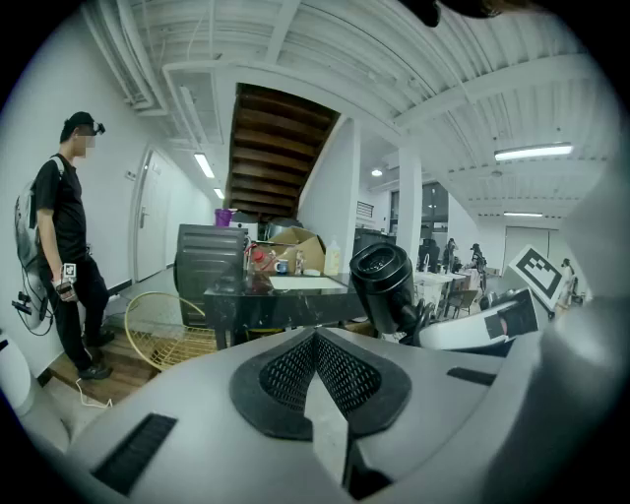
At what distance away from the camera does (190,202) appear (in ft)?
9.653

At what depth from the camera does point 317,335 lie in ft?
0.324

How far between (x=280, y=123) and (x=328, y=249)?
173.7 centimetres

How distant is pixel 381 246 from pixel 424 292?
138.7cm

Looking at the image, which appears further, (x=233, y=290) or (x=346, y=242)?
(x=346, y=242)

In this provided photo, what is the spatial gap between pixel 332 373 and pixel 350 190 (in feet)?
5.339

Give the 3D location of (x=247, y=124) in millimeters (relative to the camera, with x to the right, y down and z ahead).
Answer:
(-845, -1627, 1440)

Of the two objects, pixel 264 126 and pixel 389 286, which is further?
pixel 264 126

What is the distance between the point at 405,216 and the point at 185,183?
4.298 meters

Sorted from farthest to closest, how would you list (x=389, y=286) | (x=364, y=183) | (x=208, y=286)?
(x=364, y=183)
(x=208, y=286)
(x=389, y=286)

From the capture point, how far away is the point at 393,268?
13.2 centimetres

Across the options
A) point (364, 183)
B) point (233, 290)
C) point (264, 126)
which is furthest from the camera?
point (364, 183)

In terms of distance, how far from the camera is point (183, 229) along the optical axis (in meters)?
0.853

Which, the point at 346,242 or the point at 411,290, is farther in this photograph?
the point at 346,242

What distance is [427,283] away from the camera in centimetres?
141.5

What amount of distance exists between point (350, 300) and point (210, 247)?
1003 mm

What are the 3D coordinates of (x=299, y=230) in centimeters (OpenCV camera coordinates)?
(-13.9, -20.8, 139.5)

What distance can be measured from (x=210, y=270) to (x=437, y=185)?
7413 millimetres

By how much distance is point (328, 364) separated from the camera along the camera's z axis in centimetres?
8.7

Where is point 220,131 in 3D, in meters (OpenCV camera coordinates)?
(-1.431, -1.846, 1.652)

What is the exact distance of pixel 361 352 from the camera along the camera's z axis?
0.072 metres

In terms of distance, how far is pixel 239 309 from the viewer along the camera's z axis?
0.505m

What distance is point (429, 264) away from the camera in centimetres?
215.4
